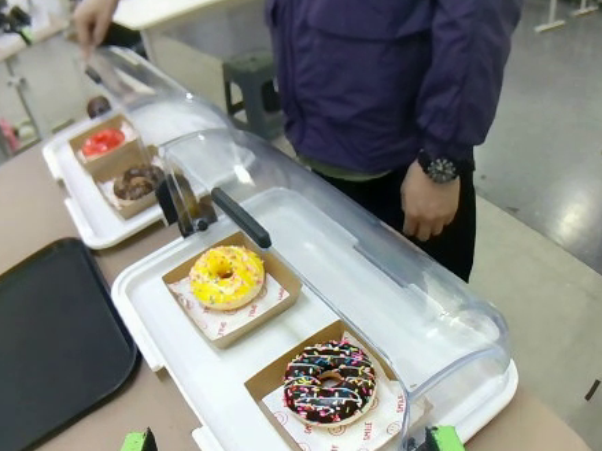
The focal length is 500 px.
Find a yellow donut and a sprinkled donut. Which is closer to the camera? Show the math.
Yellow donut: pixel (226, 278), depth ≈ 61.0 cm
Sprinkled donut: pixel (329, 385), depth ≈ 48.4 cm
Compare the depths: 48.4 < 61.0
Closer: sprinkled donut
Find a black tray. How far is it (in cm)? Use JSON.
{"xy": [45, 348], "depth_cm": 60.5}
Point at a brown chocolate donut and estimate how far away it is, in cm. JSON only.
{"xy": [137, 183], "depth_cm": 78.5}
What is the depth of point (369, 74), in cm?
64.1
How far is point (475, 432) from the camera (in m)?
0.45
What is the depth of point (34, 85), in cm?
275.6
